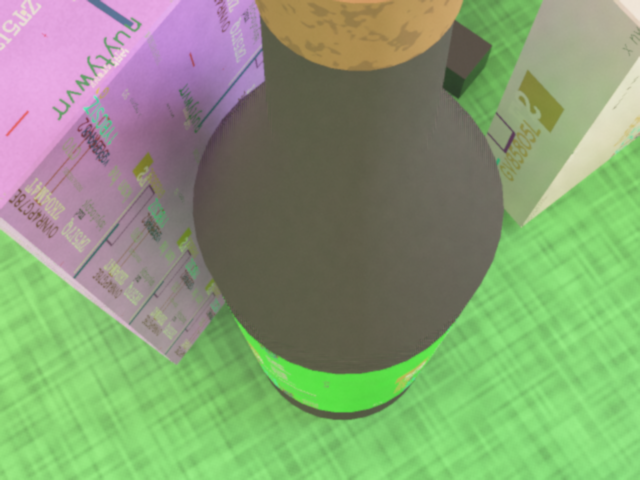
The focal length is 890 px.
Q: What's nearer the camera in this picture, pixel (x=344, y=391) or pixel (x=210, y=314)?
A: Pixel (x=344, y=391).
Q: Let me know the depth of pixel (x=629, y=307). Give it in centimeters.
A: 39.8 cm.
Q: Estimate how far from the lens pixel (x=391, y=9) is. Give it in centimeters.
A: 10.5 cm.
Q: Am I right that pixel (x=482, y=117) is closer to the camera than pixel (x=557, y=16), or not?
A: No.
Q: Is pixel (x=425, y=390) more than 83 cm from where the picture was taken?
A: No.
Q: So how far is pixel (x=425, y=390) from pixel (x=344, y=391) (centimeters)?
A: 11.6 cm.
